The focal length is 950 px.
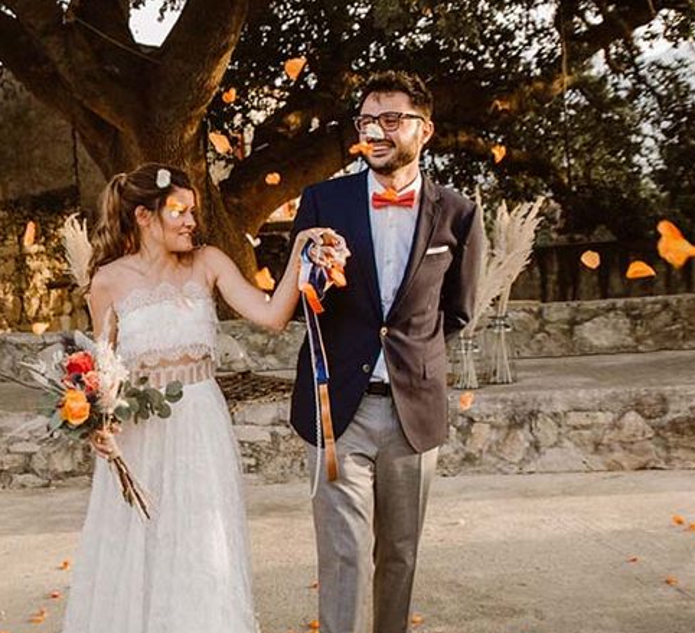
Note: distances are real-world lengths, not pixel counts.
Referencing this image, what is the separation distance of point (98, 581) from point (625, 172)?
11240 millimetres

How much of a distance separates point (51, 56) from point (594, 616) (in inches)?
287

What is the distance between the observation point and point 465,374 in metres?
7.96

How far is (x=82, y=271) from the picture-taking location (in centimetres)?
868

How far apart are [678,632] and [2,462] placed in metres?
5.32

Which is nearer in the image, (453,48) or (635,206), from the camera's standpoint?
(453,48)

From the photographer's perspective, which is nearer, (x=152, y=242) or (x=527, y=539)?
(x=152, y=242)

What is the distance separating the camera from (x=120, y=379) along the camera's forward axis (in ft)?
9.75

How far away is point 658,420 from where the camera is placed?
6.96 m

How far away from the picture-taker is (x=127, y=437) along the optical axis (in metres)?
3.21

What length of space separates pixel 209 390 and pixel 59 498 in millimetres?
4168

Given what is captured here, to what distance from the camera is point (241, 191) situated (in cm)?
1123

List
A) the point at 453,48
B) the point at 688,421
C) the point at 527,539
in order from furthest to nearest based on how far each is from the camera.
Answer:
the point at 453,48
the point at 688,421
the point at 527,539

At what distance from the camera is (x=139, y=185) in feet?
10.9

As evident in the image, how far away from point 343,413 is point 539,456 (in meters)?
4.34

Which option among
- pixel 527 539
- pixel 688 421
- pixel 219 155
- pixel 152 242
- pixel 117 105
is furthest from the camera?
pixel 219 155

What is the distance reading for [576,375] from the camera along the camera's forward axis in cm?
820

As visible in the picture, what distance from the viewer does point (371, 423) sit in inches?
122

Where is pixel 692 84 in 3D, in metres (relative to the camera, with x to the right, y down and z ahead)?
(4.34, -2.92, 11.96)

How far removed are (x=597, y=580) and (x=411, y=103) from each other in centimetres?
270

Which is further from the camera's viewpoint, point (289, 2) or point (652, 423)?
point (289, 2)

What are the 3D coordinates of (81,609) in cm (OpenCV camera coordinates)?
(-90, 99, 321)

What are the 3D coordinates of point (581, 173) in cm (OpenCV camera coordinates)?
(321, -196, 1303)
